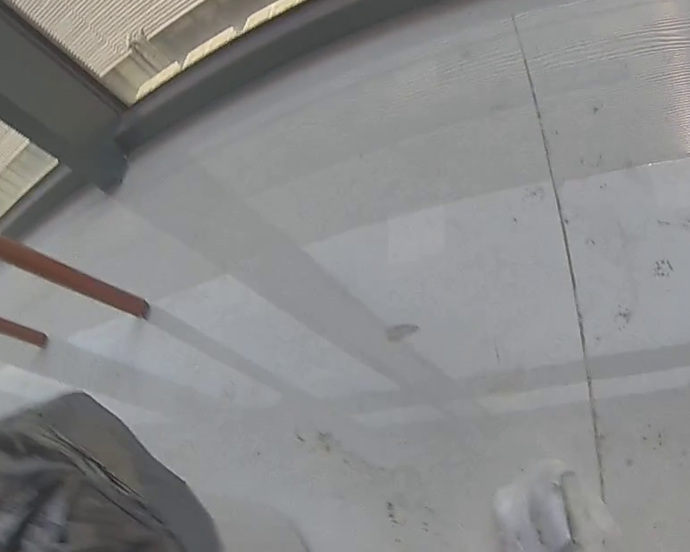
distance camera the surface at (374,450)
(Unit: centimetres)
38.5 cm

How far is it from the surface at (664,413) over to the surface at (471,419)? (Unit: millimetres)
154 mm

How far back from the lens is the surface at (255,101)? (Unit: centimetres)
80.0 cm

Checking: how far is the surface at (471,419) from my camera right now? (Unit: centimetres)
35.3 cm

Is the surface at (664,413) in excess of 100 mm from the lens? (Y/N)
Y

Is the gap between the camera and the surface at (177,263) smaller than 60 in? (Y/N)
Y

